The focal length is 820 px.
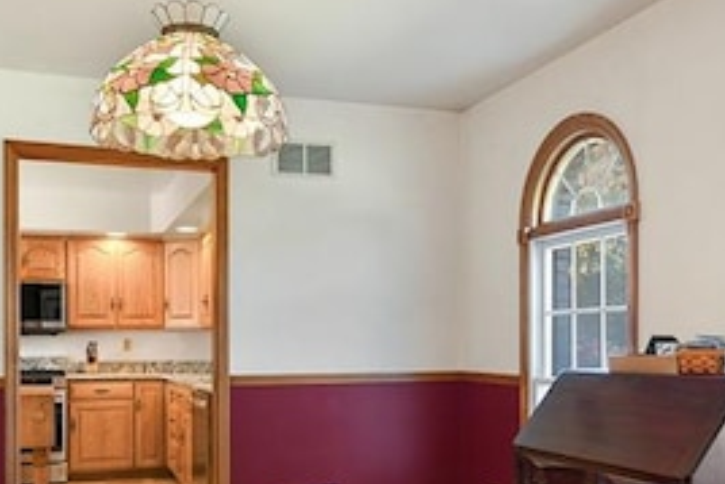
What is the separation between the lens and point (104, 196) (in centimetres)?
738

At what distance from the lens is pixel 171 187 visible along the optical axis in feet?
23.6

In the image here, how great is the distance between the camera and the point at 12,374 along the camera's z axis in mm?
3868

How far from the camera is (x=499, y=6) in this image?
3394 millimetres

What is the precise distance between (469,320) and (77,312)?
4.10 meters

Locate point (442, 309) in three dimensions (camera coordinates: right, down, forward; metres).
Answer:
(0.45, 0.41, 4.73)

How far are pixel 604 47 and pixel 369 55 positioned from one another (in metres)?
1.03

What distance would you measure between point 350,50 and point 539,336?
1.64 meters

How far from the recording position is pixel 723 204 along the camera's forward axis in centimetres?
299

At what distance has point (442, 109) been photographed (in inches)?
190

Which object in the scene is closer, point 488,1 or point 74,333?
point 488,1

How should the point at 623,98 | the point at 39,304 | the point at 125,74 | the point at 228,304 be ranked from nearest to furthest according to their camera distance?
1. the point at 125,74
2. the point at 623,98
3. the point at 228,304
4. the point at 39,304

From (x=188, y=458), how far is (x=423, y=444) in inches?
84.3

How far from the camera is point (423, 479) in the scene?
4.54 metres

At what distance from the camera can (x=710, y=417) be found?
2.42 meters

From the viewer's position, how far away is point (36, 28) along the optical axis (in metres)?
3.51

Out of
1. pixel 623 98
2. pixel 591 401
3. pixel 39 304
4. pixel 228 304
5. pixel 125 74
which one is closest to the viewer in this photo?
pixel 125 74

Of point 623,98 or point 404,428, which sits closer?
point 623,98

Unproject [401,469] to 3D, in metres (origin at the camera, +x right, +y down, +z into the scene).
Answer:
(0.22, 1.30, 4.51)

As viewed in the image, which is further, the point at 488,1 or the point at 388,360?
the point at 388,360

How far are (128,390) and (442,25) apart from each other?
4.69 meters

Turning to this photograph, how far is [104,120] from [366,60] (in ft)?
6.14

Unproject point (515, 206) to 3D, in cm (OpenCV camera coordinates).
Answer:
(77, -16, 427)
